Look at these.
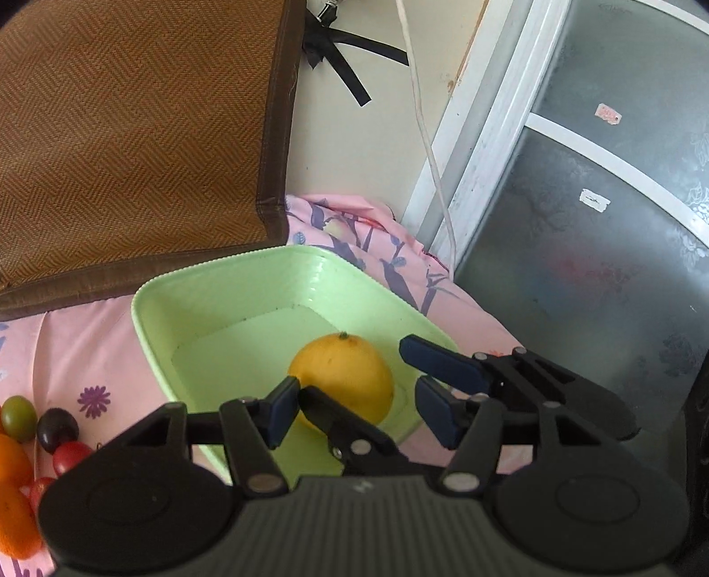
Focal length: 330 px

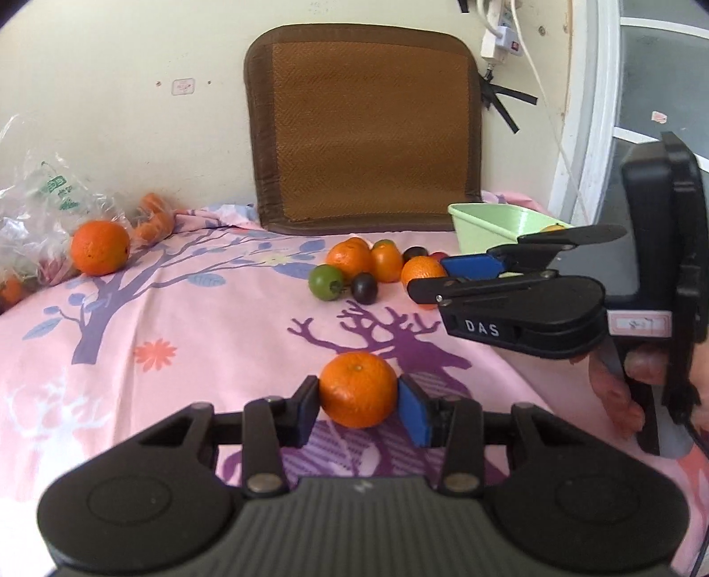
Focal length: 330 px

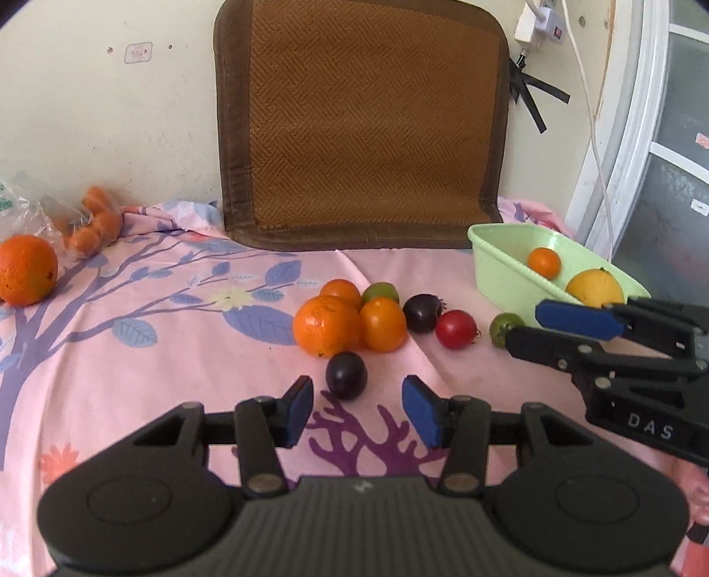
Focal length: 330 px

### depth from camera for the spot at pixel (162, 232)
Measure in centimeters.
34.1 cm

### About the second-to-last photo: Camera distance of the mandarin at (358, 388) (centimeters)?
12.9 cm

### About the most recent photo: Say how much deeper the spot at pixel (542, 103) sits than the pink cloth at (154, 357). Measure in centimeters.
25.7 cm

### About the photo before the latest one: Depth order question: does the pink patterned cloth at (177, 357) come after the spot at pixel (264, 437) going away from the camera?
yes

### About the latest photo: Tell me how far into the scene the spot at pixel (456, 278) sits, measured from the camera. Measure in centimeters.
32.2 cm

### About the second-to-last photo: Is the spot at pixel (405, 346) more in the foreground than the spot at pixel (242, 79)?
yes

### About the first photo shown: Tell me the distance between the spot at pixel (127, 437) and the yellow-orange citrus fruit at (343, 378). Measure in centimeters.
11.7 cm

